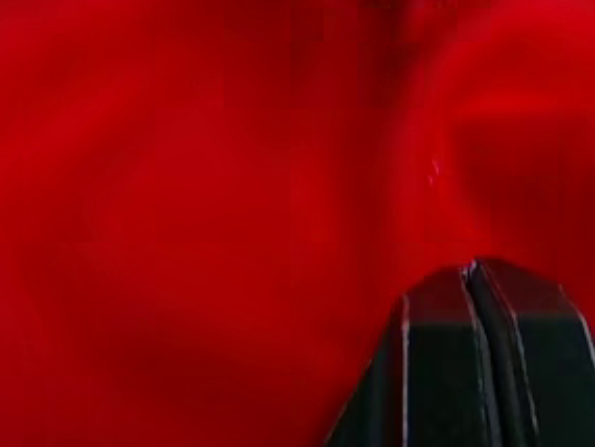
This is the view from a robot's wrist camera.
- Depth reading at point [550, 193]? Roughly is fine.
- 11 cm
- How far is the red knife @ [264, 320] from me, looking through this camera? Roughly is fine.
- red knife not visible
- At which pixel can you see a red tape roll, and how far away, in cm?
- not in frame
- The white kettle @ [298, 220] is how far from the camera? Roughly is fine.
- no white kettle in this image
- Compute the depth of the cloth @ [437, 126] in camera coordinates. Roughly is fine.
- 12 cm
